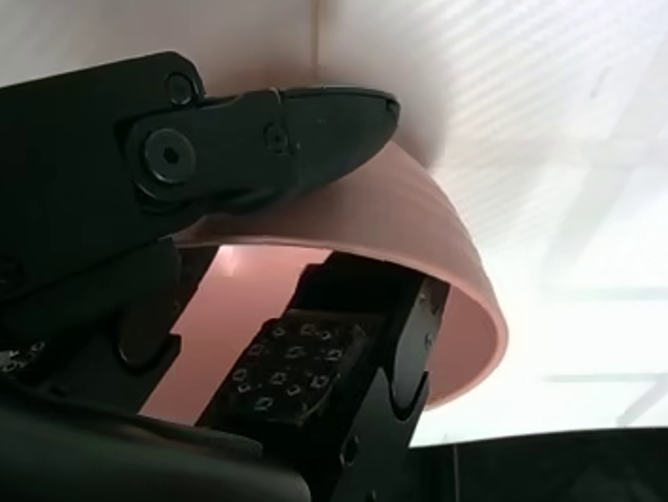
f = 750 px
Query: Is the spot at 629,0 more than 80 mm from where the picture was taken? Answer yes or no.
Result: yes
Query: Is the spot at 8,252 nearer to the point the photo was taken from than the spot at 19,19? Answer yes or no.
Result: yes
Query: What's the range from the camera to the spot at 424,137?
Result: 202 mm
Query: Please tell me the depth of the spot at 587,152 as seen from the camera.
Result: 211 mm
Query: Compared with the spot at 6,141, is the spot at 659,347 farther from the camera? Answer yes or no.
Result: yes
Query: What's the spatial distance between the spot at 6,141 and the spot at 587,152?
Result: 170 mm
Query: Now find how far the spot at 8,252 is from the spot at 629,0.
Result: 141 mm
